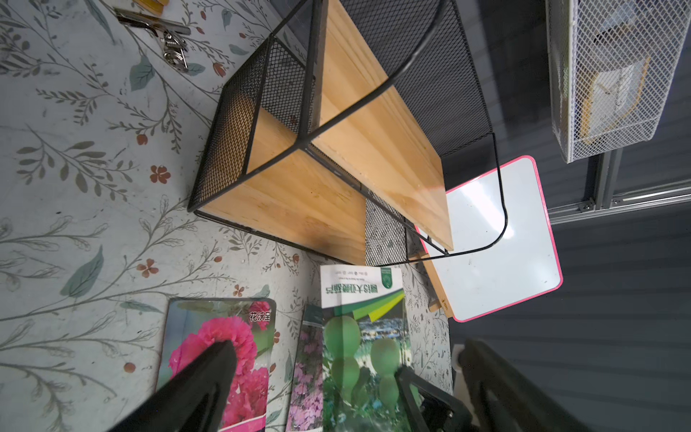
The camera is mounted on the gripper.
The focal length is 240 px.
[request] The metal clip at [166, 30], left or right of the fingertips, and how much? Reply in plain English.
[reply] Roughly 18.3 centimeters to the left.
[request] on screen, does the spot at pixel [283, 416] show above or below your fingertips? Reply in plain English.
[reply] The spot at pixel [283, 416] appears below the fingertips in the image.
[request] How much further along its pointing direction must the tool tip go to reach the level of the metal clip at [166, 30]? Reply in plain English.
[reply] Around 24.0 centimeters forward.
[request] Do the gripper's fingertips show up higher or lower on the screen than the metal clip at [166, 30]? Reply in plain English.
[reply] The gripper's fingertips are lower in the photo.
